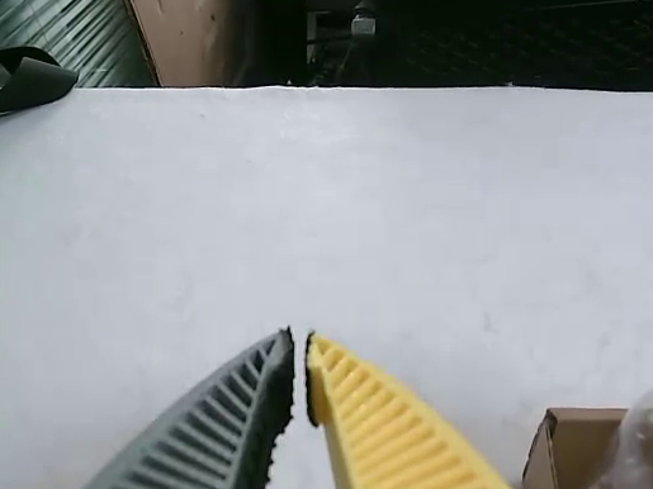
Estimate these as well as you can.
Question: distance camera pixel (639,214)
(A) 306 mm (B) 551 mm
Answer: (A)

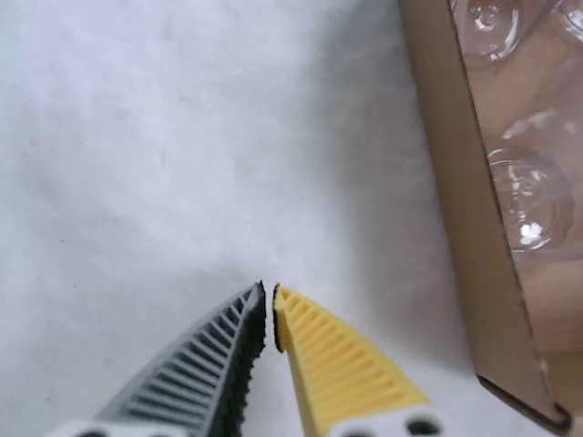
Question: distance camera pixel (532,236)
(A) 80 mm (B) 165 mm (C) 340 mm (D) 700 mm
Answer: (B)

